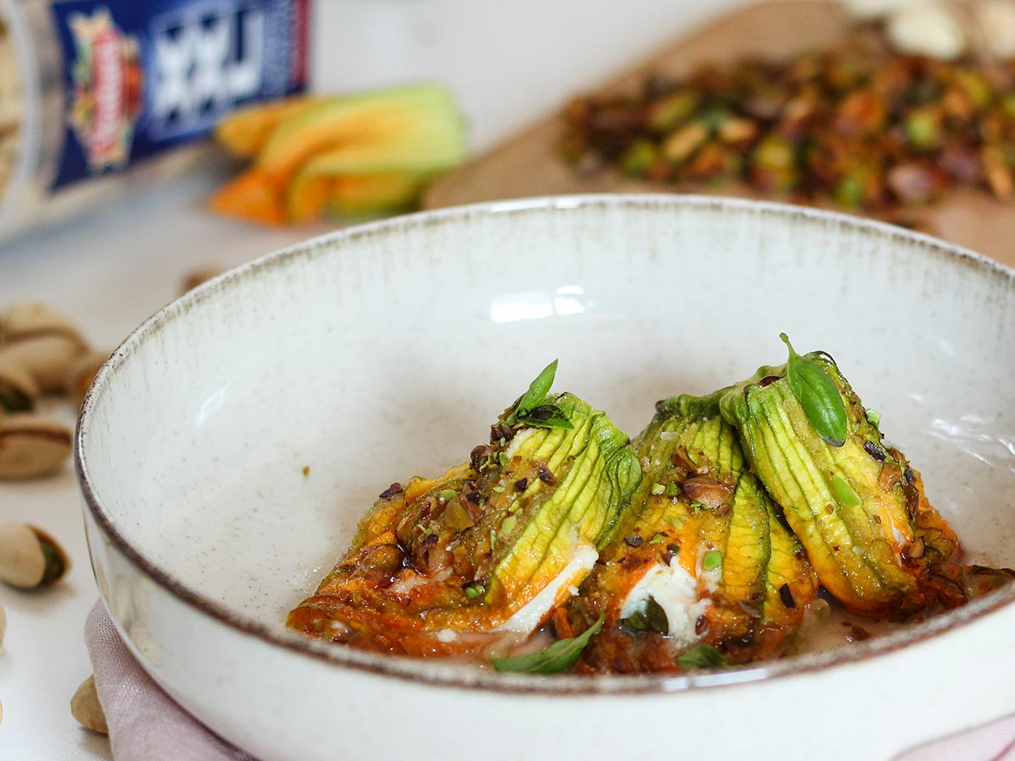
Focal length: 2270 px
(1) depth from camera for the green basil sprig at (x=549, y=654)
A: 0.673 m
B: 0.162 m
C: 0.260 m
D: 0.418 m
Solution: D
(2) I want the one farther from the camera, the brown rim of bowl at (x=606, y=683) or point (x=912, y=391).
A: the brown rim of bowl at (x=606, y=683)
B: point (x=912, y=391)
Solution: B
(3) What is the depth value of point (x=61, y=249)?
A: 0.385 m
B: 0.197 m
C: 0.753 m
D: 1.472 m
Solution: C
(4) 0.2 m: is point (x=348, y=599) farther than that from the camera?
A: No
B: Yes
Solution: B
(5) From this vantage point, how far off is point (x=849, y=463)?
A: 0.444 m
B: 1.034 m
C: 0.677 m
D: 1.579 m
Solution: A
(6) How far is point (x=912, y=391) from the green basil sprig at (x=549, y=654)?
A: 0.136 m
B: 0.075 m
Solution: A
